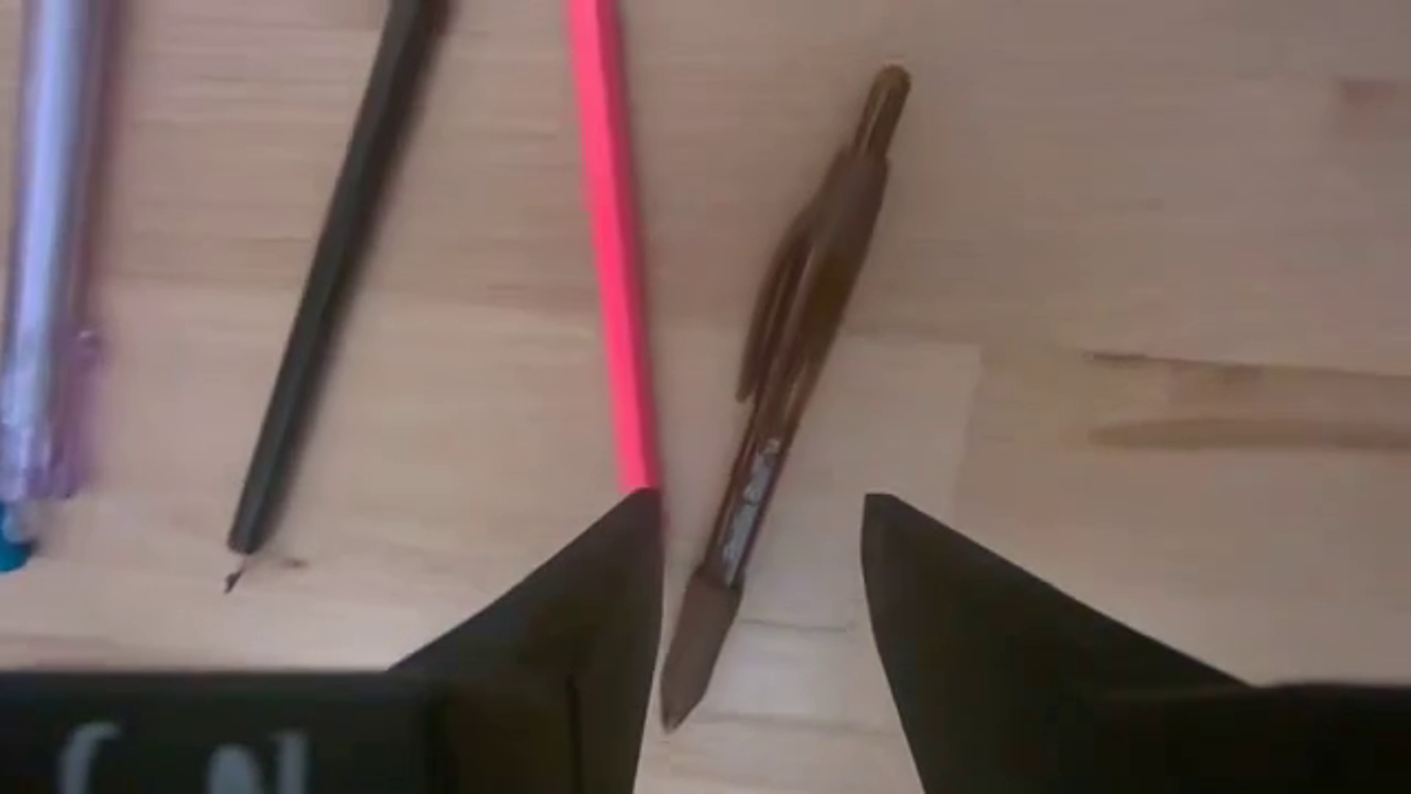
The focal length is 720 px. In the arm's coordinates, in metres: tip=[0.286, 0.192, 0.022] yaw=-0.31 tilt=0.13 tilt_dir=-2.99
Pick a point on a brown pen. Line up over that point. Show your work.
Brown pen: at (777, 387)
Going straight down, the gripper lands at: (780, 435)
Gap right in the picture ≈ -0.001 m
Gap up in the picture ≈ 0.009 m
Picture right, in the arm's axes = (cos(yaw), sin(yaw)) = (cos(-0.31), sin(-0.31)) = (0.952, -0.305)
Picture up, in the arm's axes = (-sin(yaw), cos(yaw)) = (0.305, 0.952)
Move = gap right × picture right + gap up × picture up = -0.001 × (0.952, -0.305) + 0.009 × (0.305, 0.952) = (0.002, 0.009) m
Goal = tip + move = (0.286, 0.192) + (0.002, 0.009) = (0.288, 0.201) m
Length of the move = √(0.002² + 0.009²) = 0.009 m
Lined up already (within 0.02 m)? 0.009 < 0.02, so yes
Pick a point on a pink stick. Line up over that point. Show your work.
Pink stick: at (611, 243)
Going straight down, the gripper lands at: (780, 435)
Gap right in the picture ≈ -0.031 m
Gap up in the picture ≈ 0.035 m
Picture right, in the arm's axes = (cos(yaw), sin(yaw)) = (cos(-0.31), sin(-0.31)) = (0.952, -0.305)
Picture up, in the arm's axes = (-sin(yaw), cos(yaw)) = (0.305, 0.952)
Move = gap right × picture right + gap up × picture up = -0.031 × (0.952, -0.305) + 0.035 × (0.305, 0.952) = (-0.019, 0.043) m
Goal = tip + move = (0.286, 0.192) + (-0.019, 0.043) = (0.267, 0.235) m
Length of the move = √((-0.019)² + 0.043²) = 0.047 m
Lined up already (within 0.02 m)? 0.047 ≥ 0.02, so no
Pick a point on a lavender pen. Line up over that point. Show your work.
Lavender pen: at (47, 243)
Going straight down, the gripper lands at: (780, 435)
Gap right in the picture ≈ -0.140 m
Gap up in the picture ≈ 0.033 m
Picture right, in the arm's axes = (cos(yaw), sin(yaw)) = (cos(-0.31), sin(-0.31)) = (0.952, -0.305)
Picture up, in the arm's axes = (-sin(yaw), cos(yaw)) = (0.305, 0.952)
Move = gap right × picture right + gap up × picture up = -0.140 × (0.952, -0.305) + 0.033 × (0.305, 0.952) = (-0.123, 0.074) m
Goal = tip + move = (0.286, 0.192) + (-0.123, 0.074) = (0.163, 0.266) m
Length of the move = √((-0.123)² + 0.074²) = 0.144 m
Lined up already (within 0.02 m)? 0.144 ≥ 0.02, so no
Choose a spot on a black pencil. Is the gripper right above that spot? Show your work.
Black pencil: at (331, 263)
Going straight down, the gripper lands at: (780, 435)
Gap right in the picture ≈ -0.084 m
Gap up in the picture ≈ 0.031 m
Picture right, in the arm's axes = (cos(yaw), sin(yaw)) = (cos(-0.31), sin(-0.31)) = (0.952, -0.305)
Picture up, in the arm's axes = (-sin(yaw), cos(yaw)) = (0.305, 0.952)
Move = gap right × picture right + gap up × picture up = -0.084 × (0.952, -0.305) + 0.031 × (0.305, 0.952) = (-0.071, 0.055) m
Goal = tip + move = (0.286, 0.192) + (-0.071, 0.055) = (0.215, 0.247) m
Length of the move = √((-0.071)² + 0.055²) = 0.090 m
Lined up (within 0.02 m)? 0.090 ≥ 0.02, so no
